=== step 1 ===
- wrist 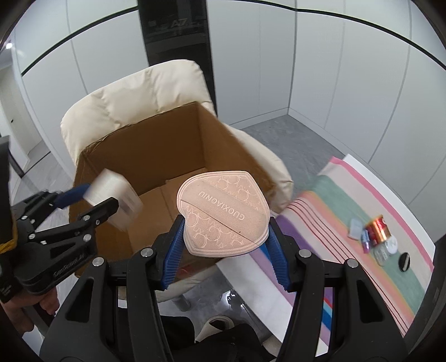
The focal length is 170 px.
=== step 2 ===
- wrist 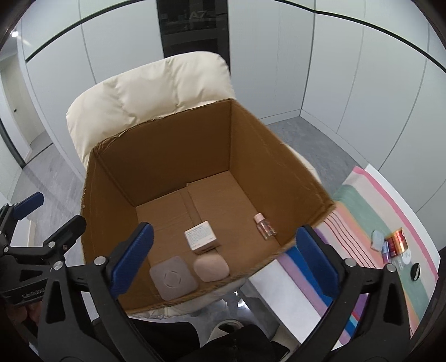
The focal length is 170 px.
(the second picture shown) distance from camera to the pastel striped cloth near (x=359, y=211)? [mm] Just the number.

331

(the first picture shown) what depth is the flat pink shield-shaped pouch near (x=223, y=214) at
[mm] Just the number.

109

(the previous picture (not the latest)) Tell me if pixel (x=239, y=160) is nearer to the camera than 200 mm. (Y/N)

N.

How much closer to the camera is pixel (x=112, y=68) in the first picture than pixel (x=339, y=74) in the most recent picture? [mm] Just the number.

259

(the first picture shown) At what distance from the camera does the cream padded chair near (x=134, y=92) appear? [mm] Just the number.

444

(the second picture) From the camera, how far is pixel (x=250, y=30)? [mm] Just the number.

733

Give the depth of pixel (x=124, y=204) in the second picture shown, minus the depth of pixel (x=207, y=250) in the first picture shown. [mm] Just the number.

245

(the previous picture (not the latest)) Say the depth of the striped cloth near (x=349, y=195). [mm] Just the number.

374

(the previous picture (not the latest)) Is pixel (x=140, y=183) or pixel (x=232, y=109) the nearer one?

pixel (x=140, y=183)

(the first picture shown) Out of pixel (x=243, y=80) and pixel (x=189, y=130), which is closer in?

pixel (x=189, y=130)

